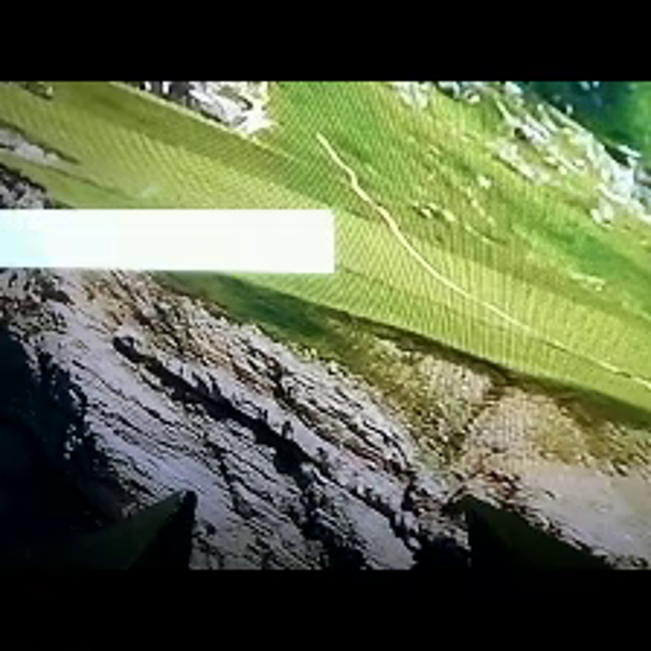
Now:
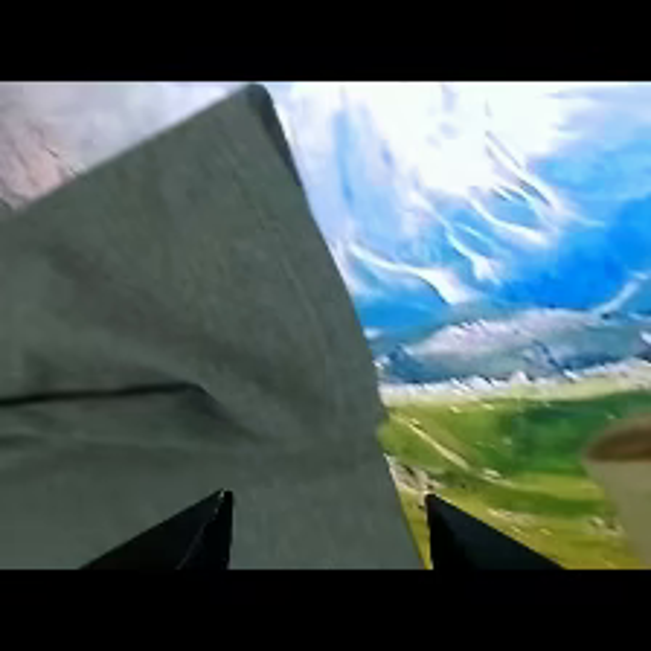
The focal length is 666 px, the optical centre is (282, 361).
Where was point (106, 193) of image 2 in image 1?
out of view
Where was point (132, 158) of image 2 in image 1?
out of view
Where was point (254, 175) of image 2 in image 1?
out of view
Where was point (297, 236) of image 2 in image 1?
out of view
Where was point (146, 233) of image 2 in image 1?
out of view
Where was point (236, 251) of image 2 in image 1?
out of view
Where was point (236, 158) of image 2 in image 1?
out of view
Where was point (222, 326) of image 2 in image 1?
out of view
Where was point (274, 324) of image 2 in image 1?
out of view
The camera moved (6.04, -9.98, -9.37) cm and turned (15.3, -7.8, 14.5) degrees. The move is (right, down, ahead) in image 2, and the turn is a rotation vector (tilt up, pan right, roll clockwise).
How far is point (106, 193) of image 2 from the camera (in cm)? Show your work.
Same point in image 1: out of view, so can't triangulate
Estimated depth: about 36.4 cm
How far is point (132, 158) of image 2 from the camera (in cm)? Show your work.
Same point in image 1: out of view, so can't triangulate
Estimated depth: about 35.7 cm
